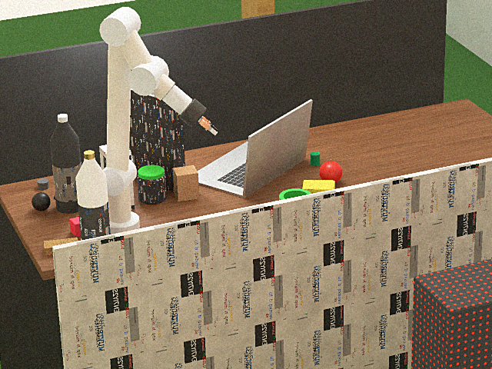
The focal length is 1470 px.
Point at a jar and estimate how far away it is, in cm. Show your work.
Location: (151, 184)
Edges: (150, 165), (152, 203)
Size in pixels = √((152 − 150)² + (203 − 165)²) = 38 px
Real size ≈ 12.1 cm
Distance = focal length × real size ÷ size in pixels = 1470 × 12.1 ÷ 38 = 468.1 cm
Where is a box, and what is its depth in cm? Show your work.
Location: (186, 183)
Edges: (185, 166), (187, 200)
Size in pixels = √((187 − 185)² + (200 − 166)²) = 34 px
Real size ≈ 10.6 cm
Distance = focal length × real size ÷ size in pixels = 1470 × 10.6 ÷ 34 = 458.3 cm
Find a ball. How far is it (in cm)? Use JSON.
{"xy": [41, 201], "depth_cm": 453.2}
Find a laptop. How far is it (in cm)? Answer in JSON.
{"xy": [262, 155], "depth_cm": 460.2}
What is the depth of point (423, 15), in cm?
531.5
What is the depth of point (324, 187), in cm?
457.2
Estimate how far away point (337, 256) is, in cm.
430.0
